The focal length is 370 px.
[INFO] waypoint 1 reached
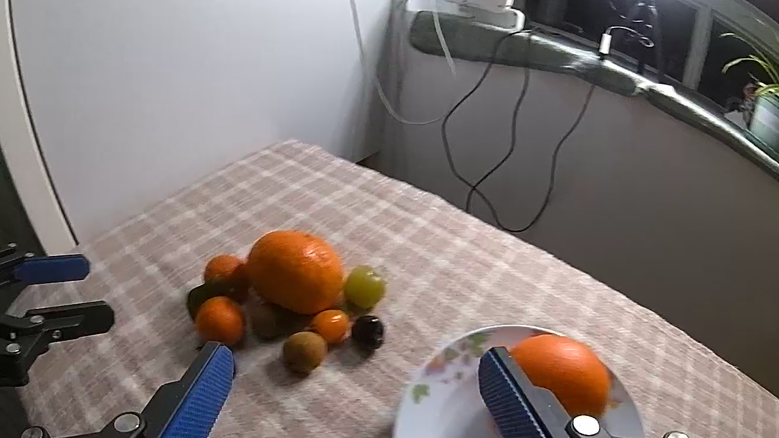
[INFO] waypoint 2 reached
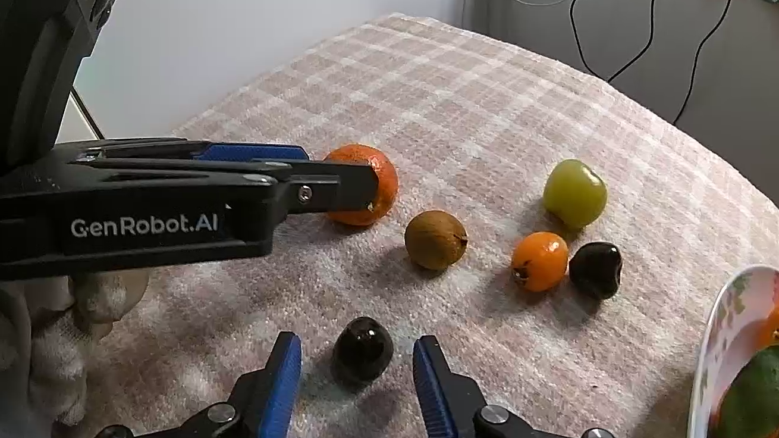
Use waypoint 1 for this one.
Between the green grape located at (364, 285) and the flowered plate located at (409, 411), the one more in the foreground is the flowered plate.
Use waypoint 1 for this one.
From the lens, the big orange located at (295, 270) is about 24.7 centimetres away.
